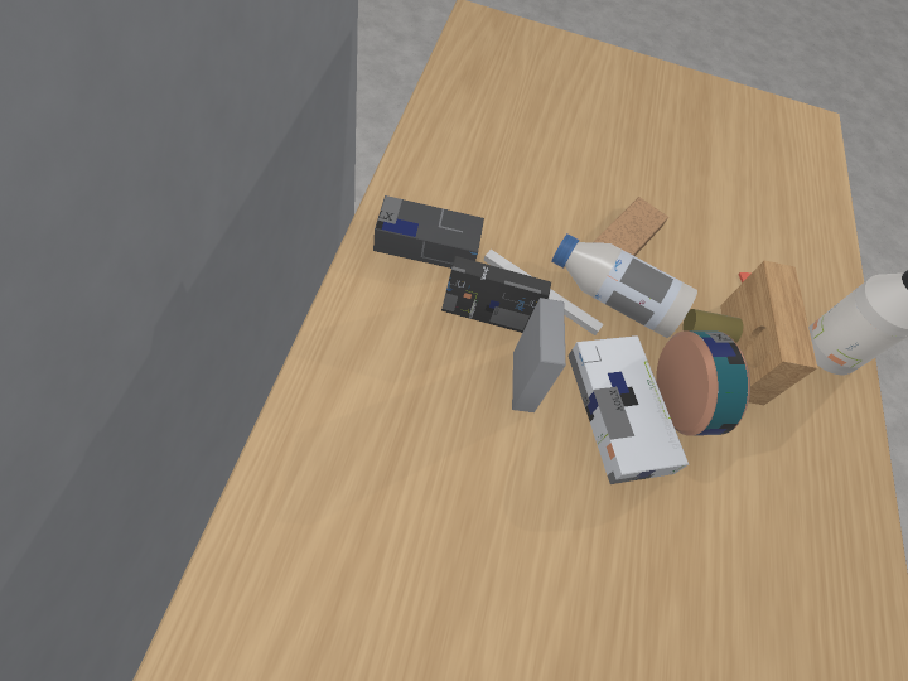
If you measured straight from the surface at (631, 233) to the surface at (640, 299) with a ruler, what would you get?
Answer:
101 mm.
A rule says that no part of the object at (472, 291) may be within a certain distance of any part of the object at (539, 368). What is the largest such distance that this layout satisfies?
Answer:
20 mm.
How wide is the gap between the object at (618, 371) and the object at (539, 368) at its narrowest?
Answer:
31 mm.
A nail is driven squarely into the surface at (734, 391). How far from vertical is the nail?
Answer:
35 deg.
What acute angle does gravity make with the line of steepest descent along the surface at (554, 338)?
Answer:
90 deg.
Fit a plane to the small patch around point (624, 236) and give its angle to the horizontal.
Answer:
0 deg.
